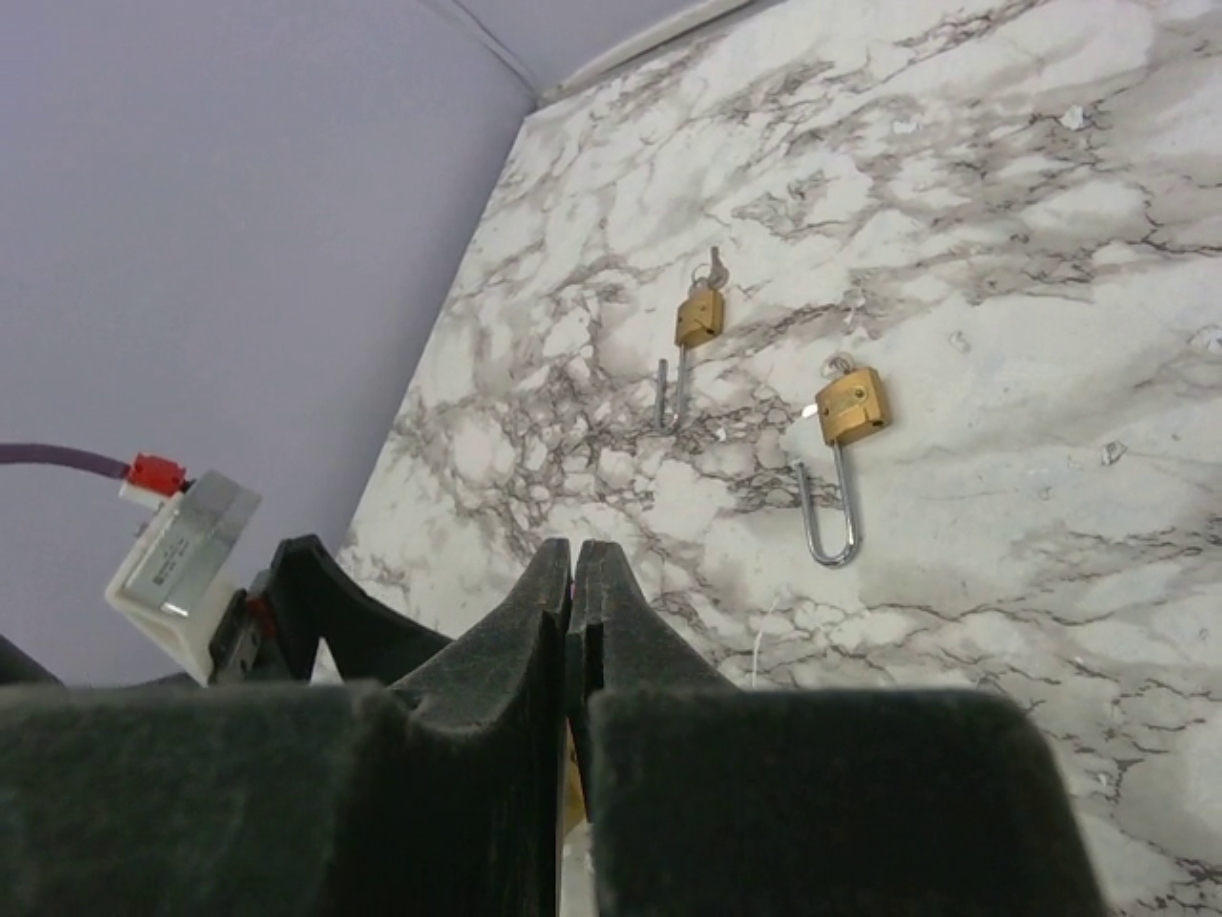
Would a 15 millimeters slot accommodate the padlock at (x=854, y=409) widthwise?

No.

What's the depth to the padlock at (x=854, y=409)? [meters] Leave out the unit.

0.322

